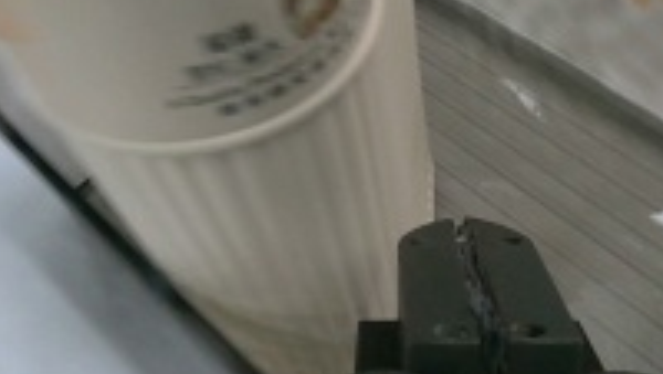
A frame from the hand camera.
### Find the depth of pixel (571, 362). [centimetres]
Roughly 7.6 centimetres from the viewpoint.

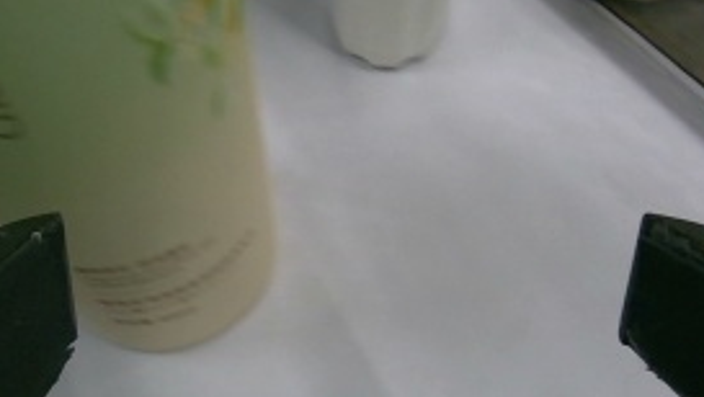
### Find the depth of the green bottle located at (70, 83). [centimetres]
Roughly 9.5 centimetres from the viewpoint.

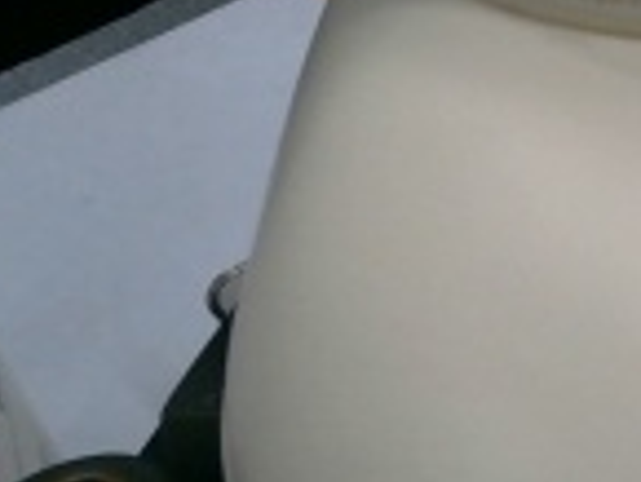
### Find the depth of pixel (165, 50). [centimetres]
Roughly 53.7 centimetres from the viewpoint.

